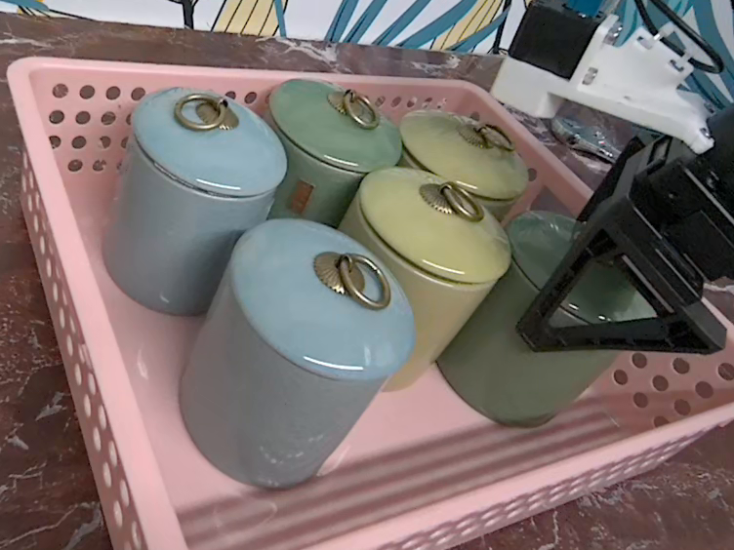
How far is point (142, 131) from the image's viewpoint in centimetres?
29.0

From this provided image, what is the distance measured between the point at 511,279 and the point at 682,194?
0.276 ft

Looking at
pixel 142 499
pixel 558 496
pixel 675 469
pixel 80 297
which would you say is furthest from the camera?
pixel 675 469

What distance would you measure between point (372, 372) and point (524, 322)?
12.4 cm

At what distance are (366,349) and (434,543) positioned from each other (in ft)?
0.298

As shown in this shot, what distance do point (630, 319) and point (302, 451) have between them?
0.169m

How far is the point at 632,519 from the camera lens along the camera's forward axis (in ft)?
1.329

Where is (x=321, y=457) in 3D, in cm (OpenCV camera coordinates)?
(-2.3, 7.4, 29.8)

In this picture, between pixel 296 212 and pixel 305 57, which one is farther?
pixel 305 57

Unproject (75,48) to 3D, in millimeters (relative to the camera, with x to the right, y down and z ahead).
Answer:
(-229, -169, 472)

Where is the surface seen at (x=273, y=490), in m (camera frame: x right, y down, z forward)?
(-0.045, 0.091, 0.305)

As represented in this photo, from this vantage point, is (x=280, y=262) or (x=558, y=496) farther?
(x=558, y=496)

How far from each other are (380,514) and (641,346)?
13.3 cm

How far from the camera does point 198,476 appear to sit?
28.9 centimetres

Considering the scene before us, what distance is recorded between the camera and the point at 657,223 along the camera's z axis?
0.311 meters

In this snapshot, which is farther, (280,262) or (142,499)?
(280,262)

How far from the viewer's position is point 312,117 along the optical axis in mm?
360

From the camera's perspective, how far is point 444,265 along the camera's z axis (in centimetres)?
32.1

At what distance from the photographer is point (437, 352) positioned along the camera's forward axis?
37.0 centimetres

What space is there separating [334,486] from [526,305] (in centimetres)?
12.6

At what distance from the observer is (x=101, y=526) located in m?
0.254

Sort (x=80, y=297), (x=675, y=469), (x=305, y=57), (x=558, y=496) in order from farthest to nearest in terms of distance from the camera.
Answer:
1. (x=305, y=57)
2. (x=675, y=469)
3. (x=558, y=496)
4. (x=80, y=297)

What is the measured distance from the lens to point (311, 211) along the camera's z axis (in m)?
0.369
